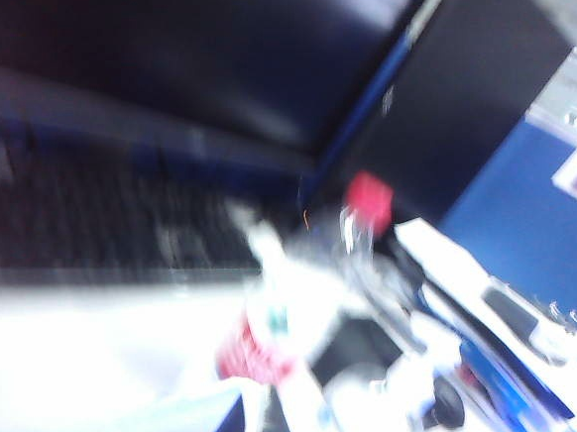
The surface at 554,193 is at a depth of 852 mm.
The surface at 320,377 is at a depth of 504 mm.
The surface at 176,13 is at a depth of 376 mm.
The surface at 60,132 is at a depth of 524 mm.
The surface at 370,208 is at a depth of 321 mm.
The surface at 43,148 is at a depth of 532 mm.
